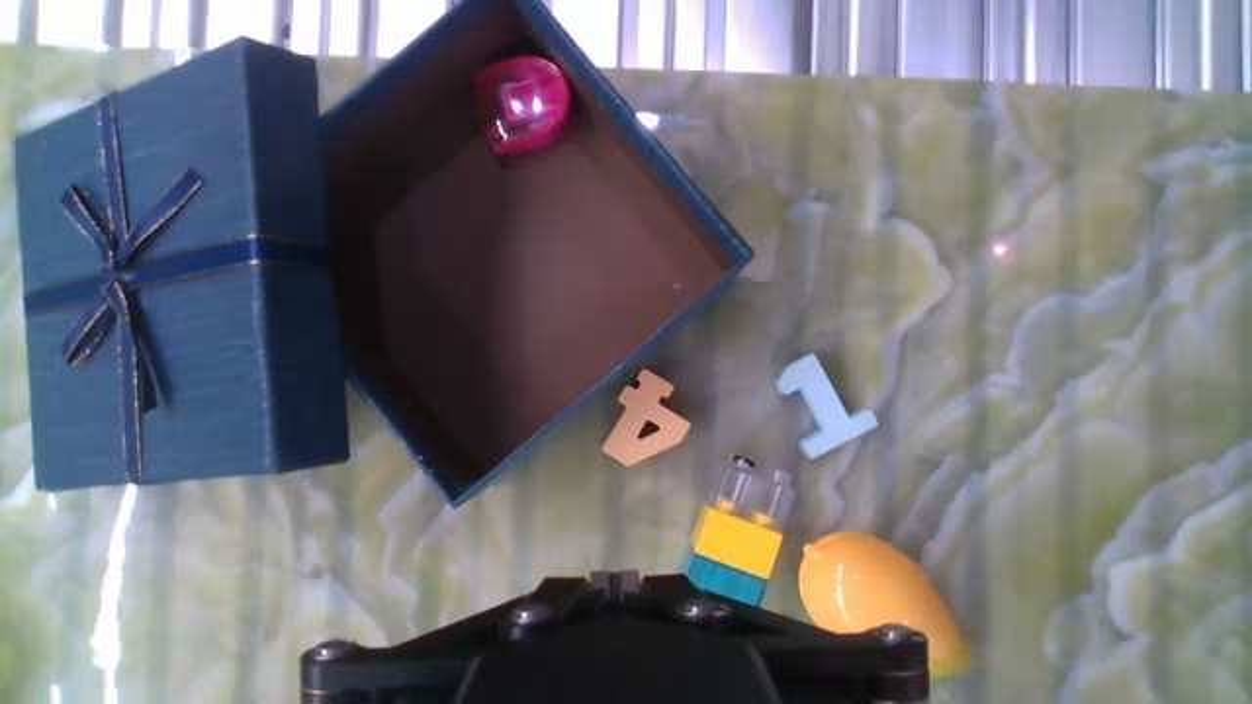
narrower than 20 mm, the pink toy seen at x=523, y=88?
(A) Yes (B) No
B
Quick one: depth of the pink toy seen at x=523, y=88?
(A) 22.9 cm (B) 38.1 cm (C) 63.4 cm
B
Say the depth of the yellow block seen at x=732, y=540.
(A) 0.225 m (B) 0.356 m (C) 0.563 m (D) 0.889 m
B
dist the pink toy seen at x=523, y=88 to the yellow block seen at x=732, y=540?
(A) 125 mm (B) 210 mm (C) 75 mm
B
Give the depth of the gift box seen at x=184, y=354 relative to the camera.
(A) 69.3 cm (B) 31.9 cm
B
